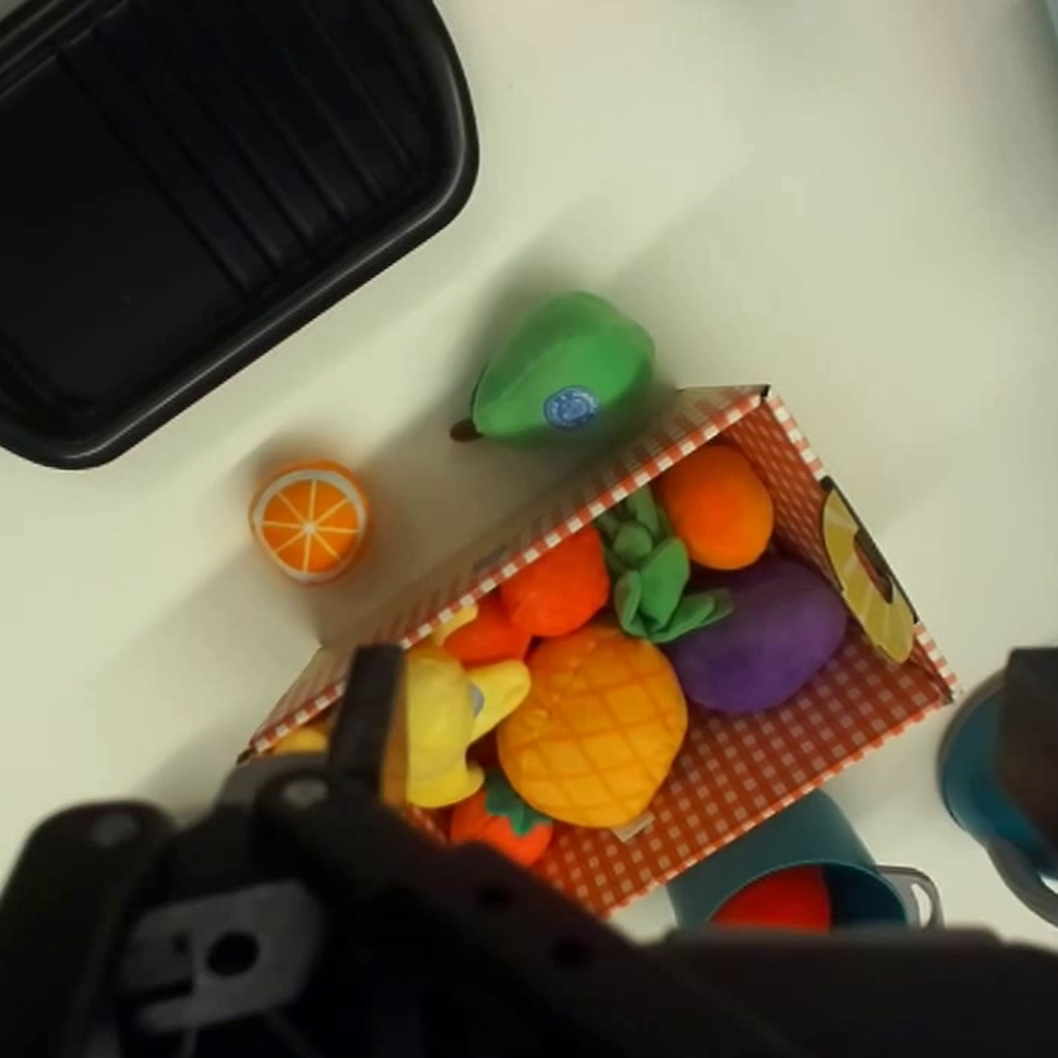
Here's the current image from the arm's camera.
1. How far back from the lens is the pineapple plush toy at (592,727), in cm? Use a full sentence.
The pineapple plush toy at (592,727) has a depth from the camera of 49.0 cm.
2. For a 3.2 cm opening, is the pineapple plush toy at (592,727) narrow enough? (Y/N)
N.
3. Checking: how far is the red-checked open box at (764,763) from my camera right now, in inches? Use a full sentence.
Seen from the camera, the red-checked open box at (764,763) lies at a depth of 20.2 in.
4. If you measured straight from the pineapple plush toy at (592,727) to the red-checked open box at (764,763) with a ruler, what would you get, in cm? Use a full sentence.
Between the pineapple plush toy at (592,727) and the red-checked open box at (764,763), the distance is 8.9 cm.
